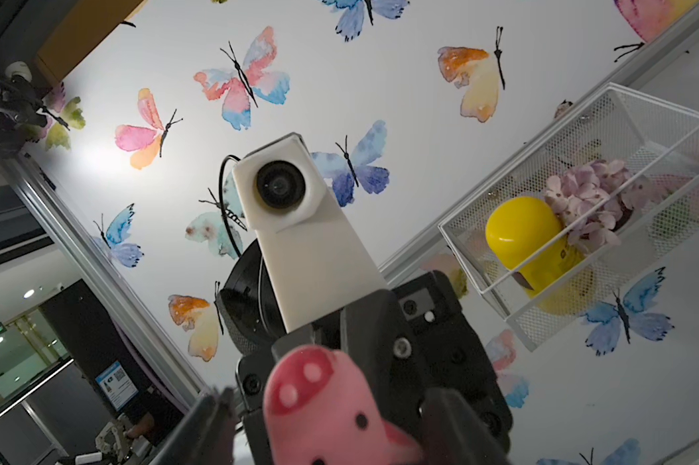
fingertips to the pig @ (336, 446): 0.012m
